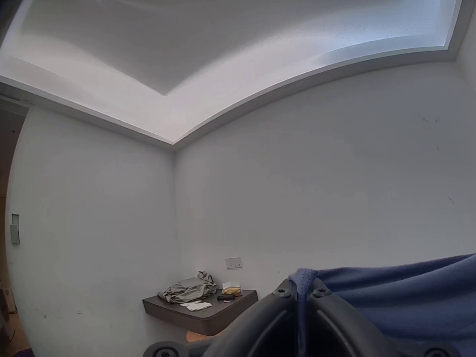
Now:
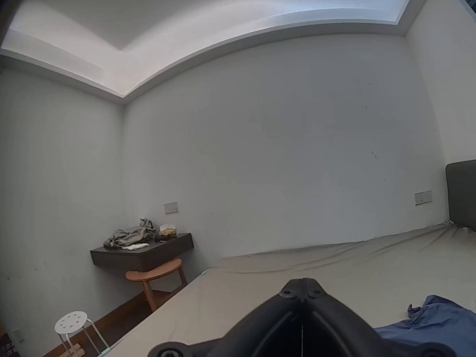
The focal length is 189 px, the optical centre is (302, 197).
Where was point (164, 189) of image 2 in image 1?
[225, 244]
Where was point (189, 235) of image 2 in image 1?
[254, 293]
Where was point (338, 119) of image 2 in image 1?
[411, 165]
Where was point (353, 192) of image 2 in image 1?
[432, 244]
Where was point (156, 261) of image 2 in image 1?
[221, 325]
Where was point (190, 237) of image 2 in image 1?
[255, 295]
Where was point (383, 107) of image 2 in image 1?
[453, 146]
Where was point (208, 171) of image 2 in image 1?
[274, 228]
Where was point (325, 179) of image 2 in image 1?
[404, 233]
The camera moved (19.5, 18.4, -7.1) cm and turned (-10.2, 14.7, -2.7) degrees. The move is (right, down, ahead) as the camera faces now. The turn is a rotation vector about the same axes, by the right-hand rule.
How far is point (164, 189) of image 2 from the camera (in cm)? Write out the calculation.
Same point in image 1: (225, 244)
Lens distortion: too large to triangulate
Depth by eye: about 147.3 cm
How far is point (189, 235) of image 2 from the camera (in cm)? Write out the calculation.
Same point in image 1: (254, 293)
Lens distortion: too large to triangulate
Depth by eye: about 146.2 cm
